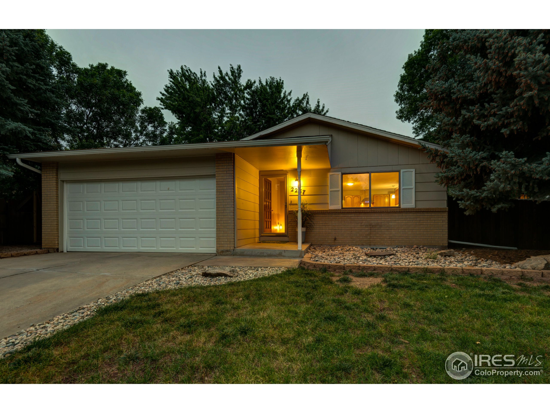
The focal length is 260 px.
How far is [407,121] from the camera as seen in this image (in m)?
15.9

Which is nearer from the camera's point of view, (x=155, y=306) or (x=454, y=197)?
(x=155, y=306)

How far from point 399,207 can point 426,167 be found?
143 centimetres

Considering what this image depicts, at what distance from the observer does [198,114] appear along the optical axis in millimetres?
18594

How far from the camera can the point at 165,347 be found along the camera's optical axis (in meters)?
2.12

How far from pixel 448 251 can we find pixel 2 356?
756 centimetres

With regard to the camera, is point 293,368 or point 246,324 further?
point 246,324

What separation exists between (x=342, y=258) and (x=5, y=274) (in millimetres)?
6601

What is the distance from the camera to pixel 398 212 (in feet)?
26.5

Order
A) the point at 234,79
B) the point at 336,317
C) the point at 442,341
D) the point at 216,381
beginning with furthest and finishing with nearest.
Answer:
the point at 234,79 > the point at 336,317 > the point at 442,341 > the point at 216,381

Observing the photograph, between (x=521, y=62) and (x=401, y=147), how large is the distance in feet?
12.0

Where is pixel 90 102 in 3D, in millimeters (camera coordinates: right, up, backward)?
(-10933, 6197, -15203)

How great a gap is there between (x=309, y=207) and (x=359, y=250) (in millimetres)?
2251

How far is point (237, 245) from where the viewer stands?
7008mm

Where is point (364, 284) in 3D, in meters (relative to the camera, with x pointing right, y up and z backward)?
(1.37, -1.21, -3.95)

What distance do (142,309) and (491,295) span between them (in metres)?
4.36

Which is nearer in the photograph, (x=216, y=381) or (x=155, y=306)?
(x=216, y=381)

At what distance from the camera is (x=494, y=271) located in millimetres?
4359

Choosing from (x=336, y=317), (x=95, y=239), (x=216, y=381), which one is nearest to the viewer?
(x=216, y=381)

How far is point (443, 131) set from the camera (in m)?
6.83

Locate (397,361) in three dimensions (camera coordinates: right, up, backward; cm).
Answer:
(92, -116, -192)

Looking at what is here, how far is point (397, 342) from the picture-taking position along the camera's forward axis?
2211 millimetres

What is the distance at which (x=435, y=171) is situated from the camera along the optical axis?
786 centimetres
